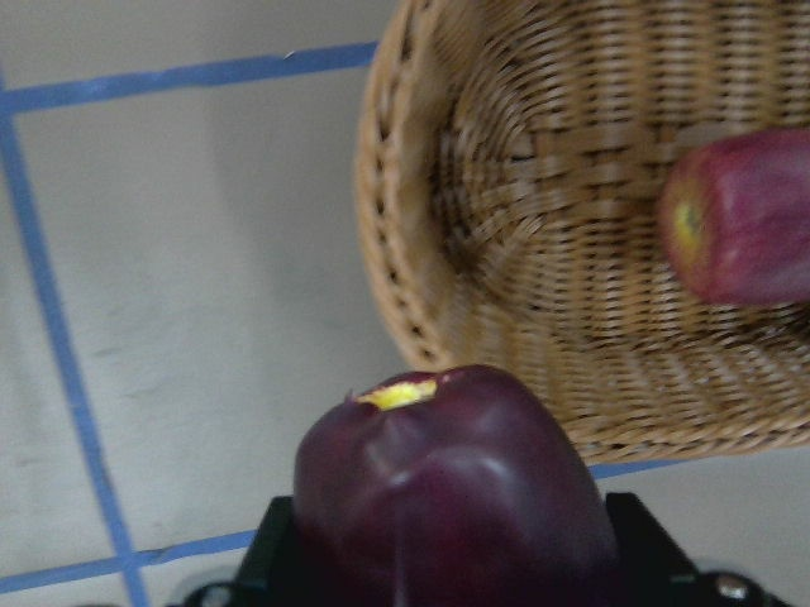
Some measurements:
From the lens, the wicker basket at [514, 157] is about 29 centimetres away.
